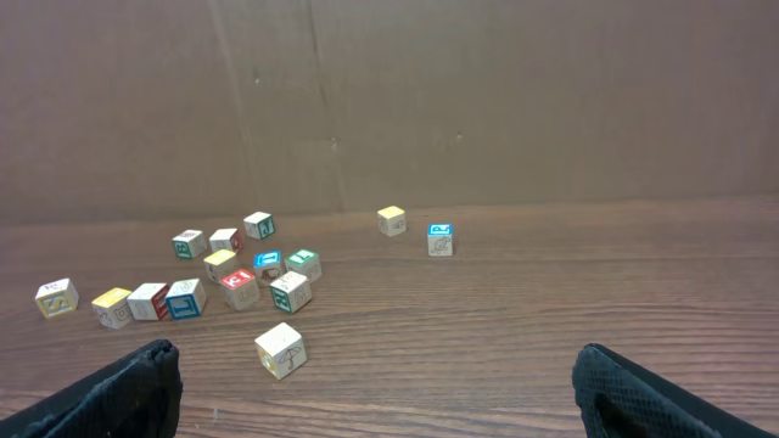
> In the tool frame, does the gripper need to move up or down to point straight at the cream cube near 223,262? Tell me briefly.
Move the gripper down.
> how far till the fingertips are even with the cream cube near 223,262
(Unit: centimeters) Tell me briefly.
Around 34 centimeters forward.
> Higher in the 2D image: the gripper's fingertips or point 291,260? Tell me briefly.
In the 2D image, point 291,260 appears higher than the gripper's fingertips.
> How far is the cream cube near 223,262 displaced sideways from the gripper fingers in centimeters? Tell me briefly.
20 centimeters to the left, roughly.
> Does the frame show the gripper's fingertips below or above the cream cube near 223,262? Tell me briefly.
In the frame, the gripper's fingertips are below the cream cube near 223,262.
